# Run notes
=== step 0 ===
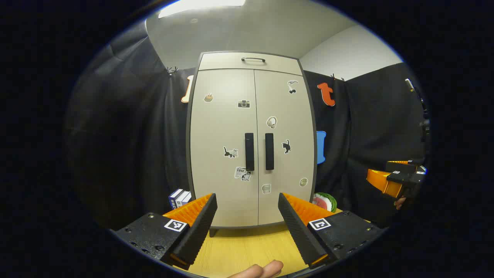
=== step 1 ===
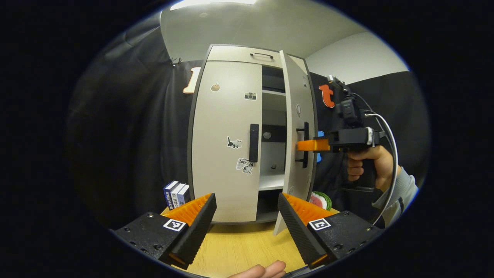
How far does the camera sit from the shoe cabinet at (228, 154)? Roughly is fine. The camera depth at the shoe cabinet at (228, 154) is 41 cm.
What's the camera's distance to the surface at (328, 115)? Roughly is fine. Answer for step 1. The distance from the camera to the surface at (328, 115) comes out to 83 cm.
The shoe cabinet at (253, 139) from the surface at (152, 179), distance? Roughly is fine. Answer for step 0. A straight line from the shoe cabinet at (253, 139) to the surface at (152, 179) would be 73 cm long.
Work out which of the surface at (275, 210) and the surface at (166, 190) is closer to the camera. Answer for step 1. Comparing the surface at (275, 210) with the surface at (166, 190), the nearer to the camera is the surface at (166, 190).
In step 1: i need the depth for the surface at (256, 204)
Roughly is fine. The camera depth at the surface at (256, 204) is 43 cm.
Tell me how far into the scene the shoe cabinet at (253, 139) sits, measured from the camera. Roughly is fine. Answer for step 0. The image puts the shoe cabinet at (253, 139) at a depth of 37 cm.
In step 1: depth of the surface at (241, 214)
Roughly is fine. The surface at (241, 214) lies at roughly 42 cm from the camera.
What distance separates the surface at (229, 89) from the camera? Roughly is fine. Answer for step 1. The surface at (229, 89) has a depth from the camera of 42 cm.
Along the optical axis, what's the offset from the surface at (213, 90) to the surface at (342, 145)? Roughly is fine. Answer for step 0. The front-to-back separation from the surface at (213, 90) back to the surface at (342, 145) is 31 cm.
